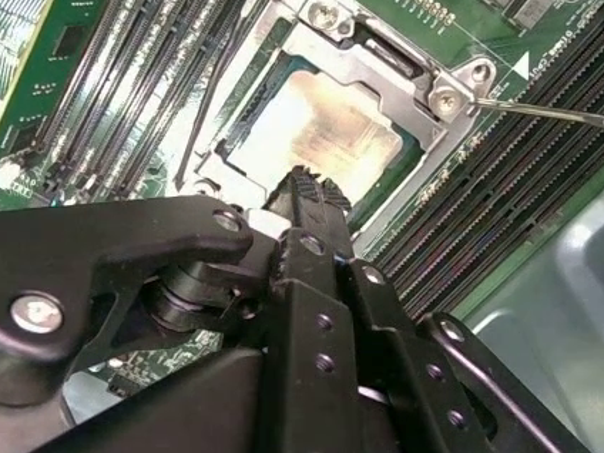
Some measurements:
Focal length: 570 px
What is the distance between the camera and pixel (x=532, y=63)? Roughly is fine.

about 18 centimetres

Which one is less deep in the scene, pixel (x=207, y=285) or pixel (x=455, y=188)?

pixel (x=207, y=285)

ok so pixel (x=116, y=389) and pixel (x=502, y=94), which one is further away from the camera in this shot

pixel (x=116, y=389)

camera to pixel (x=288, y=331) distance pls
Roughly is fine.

about 9 centimetres

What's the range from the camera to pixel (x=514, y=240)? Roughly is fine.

about 21 centimetres

